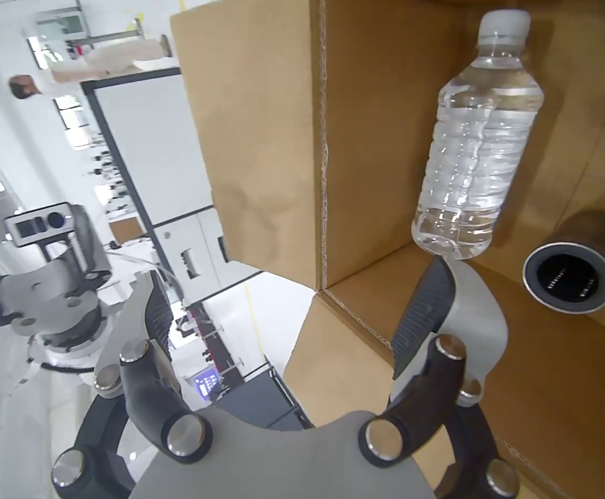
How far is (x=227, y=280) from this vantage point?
3.206 ft

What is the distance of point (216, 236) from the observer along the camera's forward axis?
2.773 feet

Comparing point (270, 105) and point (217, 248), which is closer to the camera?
point (270, 105)

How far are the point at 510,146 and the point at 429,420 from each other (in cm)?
19.9

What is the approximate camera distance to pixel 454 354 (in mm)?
84

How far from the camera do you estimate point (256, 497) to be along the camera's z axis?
62 millimetres

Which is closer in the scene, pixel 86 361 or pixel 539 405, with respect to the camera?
pixel 539 405

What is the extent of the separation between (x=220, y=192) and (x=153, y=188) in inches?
19.63

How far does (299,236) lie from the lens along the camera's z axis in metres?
0.239

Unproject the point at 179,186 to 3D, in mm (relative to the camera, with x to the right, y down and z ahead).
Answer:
(-336, -158, 694)

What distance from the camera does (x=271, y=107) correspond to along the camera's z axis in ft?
0.619

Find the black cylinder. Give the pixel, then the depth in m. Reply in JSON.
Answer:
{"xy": [571, 274], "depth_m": 0.180}

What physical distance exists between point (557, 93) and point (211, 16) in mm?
254

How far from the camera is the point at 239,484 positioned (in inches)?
2.47

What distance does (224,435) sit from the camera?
67 millimetres

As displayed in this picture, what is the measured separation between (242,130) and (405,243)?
210 millimetres

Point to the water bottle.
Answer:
(476, 165)

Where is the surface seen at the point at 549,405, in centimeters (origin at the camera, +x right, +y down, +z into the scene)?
(15.8, 10.0, 16.8)

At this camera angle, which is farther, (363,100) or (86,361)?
(86,361)
